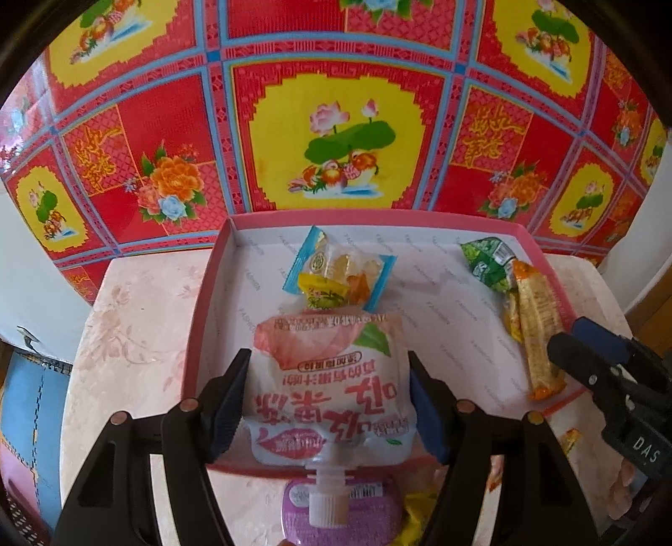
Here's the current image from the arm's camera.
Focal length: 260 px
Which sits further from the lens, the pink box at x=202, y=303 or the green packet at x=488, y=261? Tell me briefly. The green packet is farther.
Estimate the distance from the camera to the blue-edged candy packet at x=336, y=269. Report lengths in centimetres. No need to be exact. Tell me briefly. I'd estimate 17cm.
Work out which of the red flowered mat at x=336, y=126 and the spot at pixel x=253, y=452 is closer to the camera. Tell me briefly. The closer one is the spot at pixel x=253, y=452.
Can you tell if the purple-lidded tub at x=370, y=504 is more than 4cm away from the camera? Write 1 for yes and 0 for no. 1
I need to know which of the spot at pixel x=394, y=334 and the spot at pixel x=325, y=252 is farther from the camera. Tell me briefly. The spot at pixel x=325, y=252 lies farther out.
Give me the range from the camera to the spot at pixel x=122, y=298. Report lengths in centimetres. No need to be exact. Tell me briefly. Roughly 16cm.
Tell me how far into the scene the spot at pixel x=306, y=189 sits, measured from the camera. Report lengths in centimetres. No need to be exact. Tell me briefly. It's roughly 18cm from the lens.
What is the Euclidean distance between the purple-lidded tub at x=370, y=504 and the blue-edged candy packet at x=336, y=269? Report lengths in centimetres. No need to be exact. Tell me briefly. I get 14cm.
